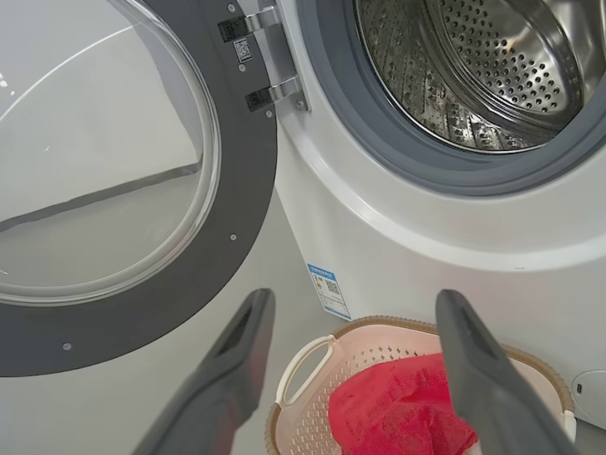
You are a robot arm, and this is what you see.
The point at x=522, y=43 or the point at x=152, y=408: which one is farther away from the camera?
The point at x=152, y=408
is the camera less than 24 cm away from the point at x=534, y=182
No
Which is farther from the spot the photo was taken from, the point at x=295, y=305 or the point at x=550, y=212?
The point at x=295, y=305
How do the point at x=47, y=399 and the point at x=490, y=23 compare, which is closer to the camera?
The point at x=490, y=23
